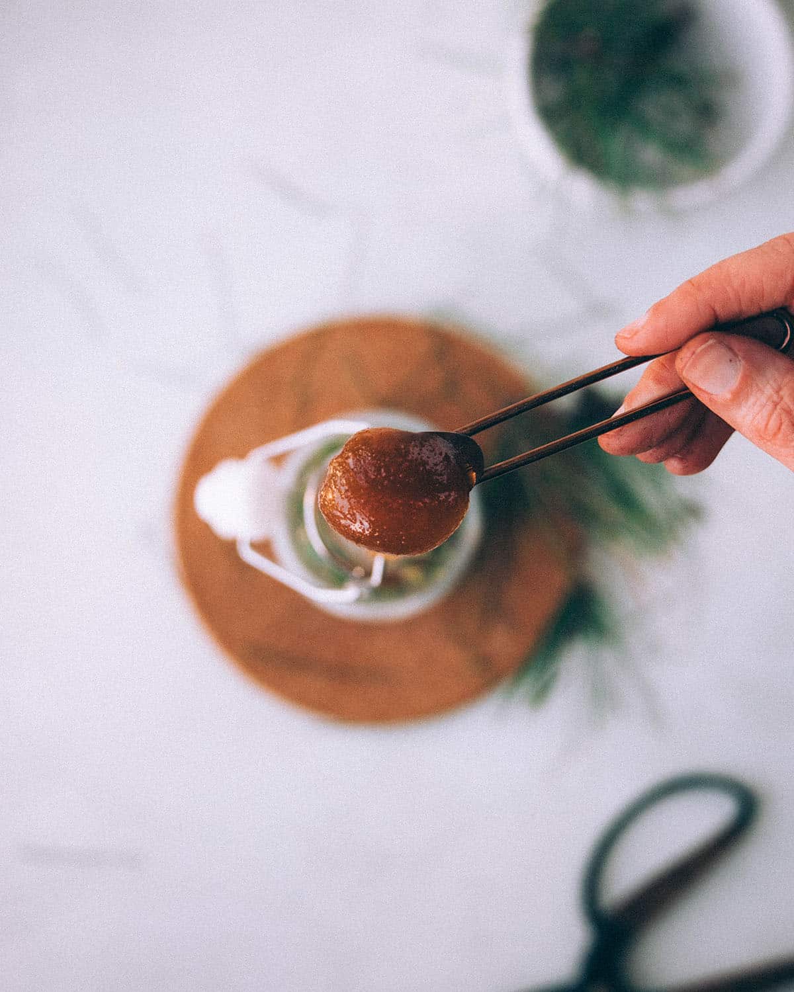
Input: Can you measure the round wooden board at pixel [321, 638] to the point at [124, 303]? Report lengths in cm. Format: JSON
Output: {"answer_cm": 20.8}
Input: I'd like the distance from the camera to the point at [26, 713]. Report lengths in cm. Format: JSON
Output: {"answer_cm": 58.9}
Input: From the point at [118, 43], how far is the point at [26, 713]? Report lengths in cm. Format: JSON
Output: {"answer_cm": 35.6}
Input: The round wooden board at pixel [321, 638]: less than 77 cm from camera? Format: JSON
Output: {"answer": true}
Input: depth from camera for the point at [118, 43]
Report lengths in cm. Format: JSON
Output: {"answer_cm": 60.7}
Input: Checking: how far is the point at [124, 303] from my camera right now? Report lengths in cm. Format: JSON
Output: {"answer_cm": 59.5}
